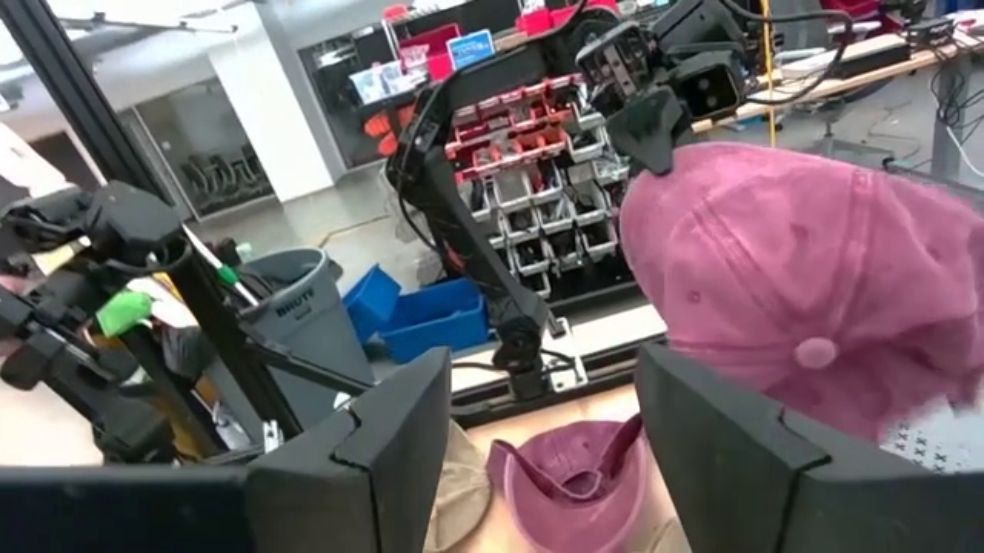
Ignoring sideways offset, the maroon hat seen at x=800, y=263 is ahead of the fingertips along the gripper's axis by 14.3 cm.
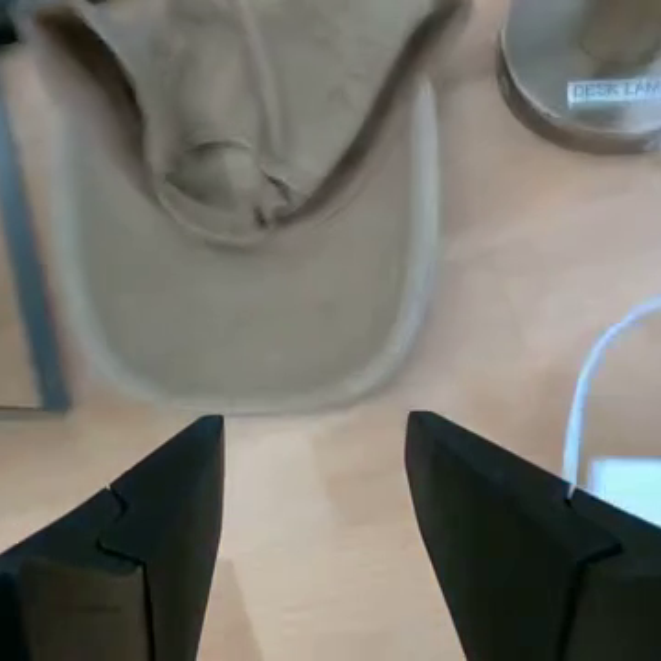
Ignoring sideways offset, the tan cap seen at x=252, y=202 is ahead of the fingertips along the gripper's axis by 19.2 cm.
